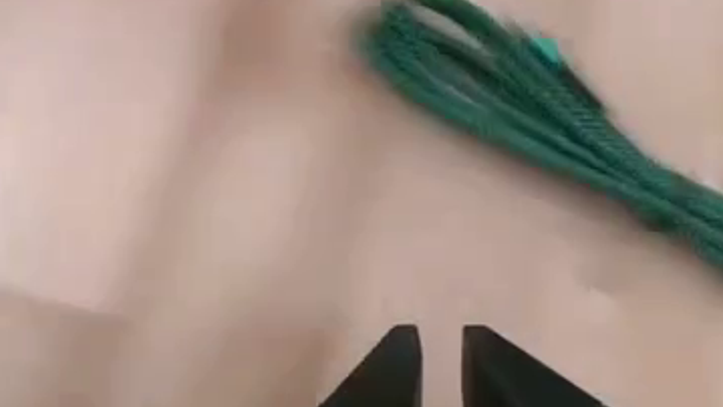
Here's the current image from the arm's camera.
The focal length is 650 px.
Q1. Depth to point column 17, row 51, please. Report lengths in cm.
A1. I'd estimate 14.4 centimetres.

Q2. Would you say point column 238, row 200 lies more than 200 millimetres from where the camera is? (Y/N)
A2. N

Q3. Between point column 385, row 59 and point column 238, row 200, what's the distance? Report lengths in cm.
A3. Just about 4.8 centimetres.

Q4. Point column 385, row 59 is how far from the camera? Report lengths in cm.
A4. About 15.6 centimetres from the camera.

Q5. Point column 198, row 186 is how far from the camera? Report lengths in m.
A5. Its depth is about 0.143 metres.

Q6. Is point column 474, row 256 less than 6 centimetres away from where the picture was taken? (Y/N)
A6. N

